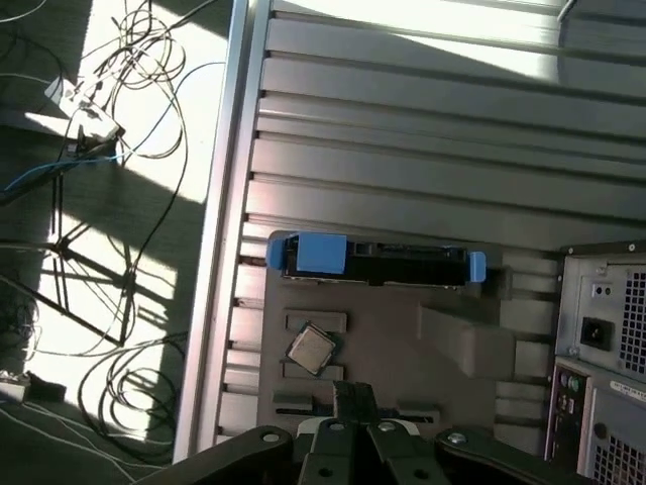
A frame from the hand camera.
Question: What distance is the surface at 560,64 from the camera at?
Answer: 38.7 centimetres, roughly.

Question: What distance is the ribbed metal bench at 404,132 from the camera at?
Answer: 38.2 centimetres, roughly.

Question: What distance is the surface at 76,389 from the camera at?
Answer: 120.0 centimetres, roughly.

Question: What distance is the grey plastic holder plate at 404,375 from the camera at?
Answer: 36.6 centimetres, roughly.

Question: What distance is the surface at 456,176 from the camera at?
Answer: 38.1 centimetres, roughly.

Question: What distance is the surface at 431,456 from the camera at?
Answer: 10.5 centimetres, roughly.

